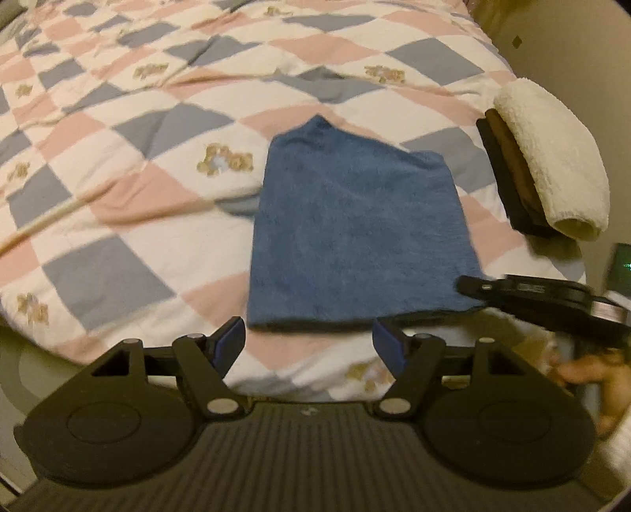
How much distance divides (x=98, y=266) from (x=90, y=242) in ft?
0.149

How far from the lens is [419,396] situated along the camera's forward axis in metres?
0.063

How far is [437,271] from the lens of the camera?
0.302 meters

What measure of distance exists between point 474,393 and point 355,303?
0.770 feet

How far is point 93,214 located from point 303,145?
31.2 cm

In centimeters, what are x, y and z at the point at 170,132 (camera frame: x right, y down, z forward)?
(-21.4, -17.7, 38.0)

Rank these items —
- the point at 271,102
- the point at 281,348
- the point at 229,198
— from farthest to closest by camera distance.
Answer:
1. the point at 271,102
2. the point at 229,198
3. the point at 281,348

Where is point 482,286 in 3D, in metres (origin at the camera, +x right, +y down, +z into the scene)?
(0.156, 0.034, 0.234)

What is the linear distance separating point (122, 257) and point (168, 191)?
0.341ft

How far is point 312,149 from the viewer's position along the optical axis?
37.1cm

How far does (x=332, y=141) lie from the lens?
38.3 cm

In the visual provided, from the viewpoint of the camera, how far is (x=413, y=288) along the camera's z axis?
0.296 m

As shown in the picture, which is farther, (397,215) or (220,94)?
(220,94)

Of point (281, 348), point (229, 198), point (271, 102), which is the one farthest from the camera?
point (271, 102)

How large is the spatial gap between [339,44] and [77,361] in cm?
73.1

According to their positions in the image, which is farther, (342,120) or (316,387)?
(342,120)

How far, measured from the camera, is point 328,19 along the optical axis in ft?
1.746

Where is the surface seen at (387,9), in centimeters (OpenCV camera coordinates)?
(19.0, -60.0, 52.5)

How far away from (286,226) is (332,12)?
61.9 cm

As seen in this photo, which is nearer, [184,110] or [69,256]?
[69,256]

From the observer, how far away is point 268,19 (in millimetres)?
525

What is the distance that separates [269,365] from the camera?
28.6cm

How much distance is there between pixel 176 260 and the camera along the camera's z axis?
314 mm
